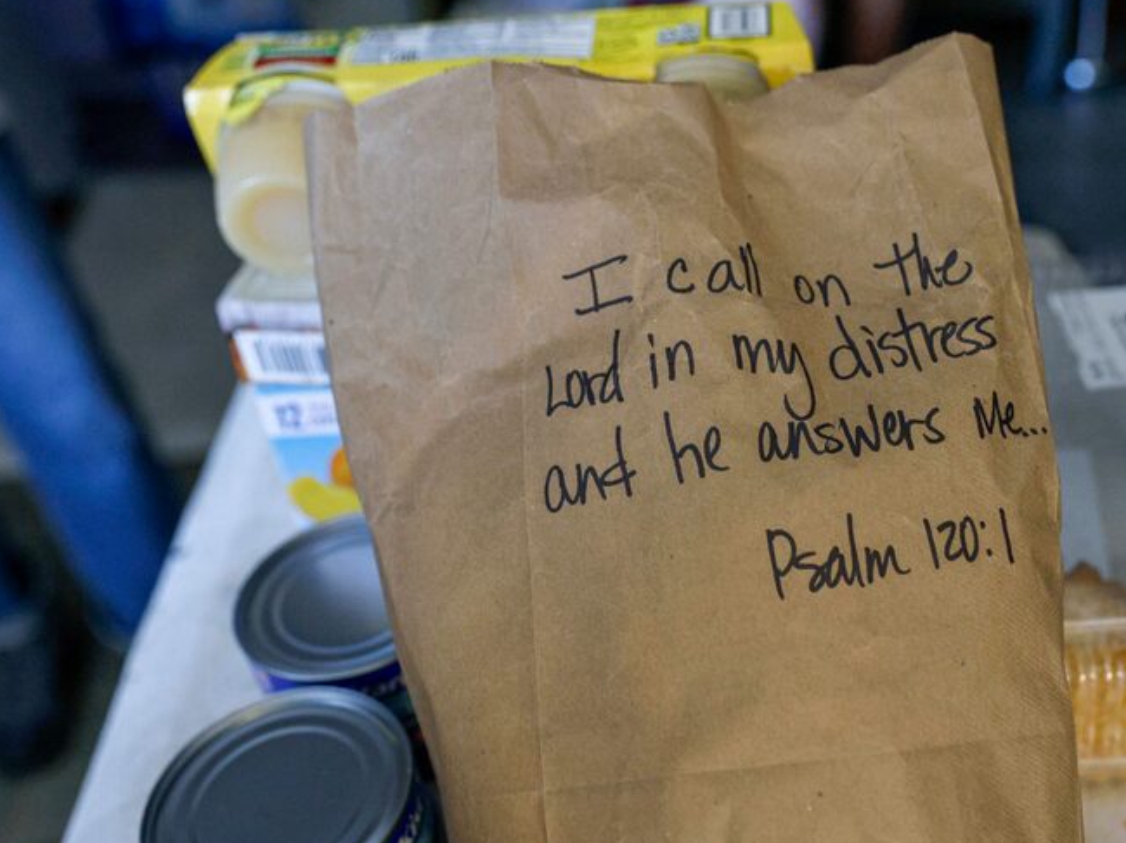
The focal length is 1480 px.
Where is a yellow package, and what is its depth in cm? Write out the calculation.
Position in the image: (388, 59)
Opposite edges: (201, 142), (794, 12)
Size in the image = √((794 - 201)² + (142 - 12)²) = 607 px
Physical size ≈ 21.6 cm
Distance = focal length · physical size / size in the image = 1480 · 21.6 / 607 = 52.7 cm
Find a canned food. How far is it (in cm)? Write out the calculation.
Position in the image: (297, 812)
Opposite edges: (148, 812), (435, 816)
Size in the image = √((435 - 148)² + (816 - 812)²) = 287 px
Physical size ≈ 8.4 cm
Distance = focal length · physical size / size in the image = 1480 · 8.4 / 287 = 43.3 cm
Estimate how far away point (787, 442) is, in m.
0.415
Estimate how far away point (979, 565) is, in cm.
40.9
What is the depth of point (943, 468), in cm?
41.6
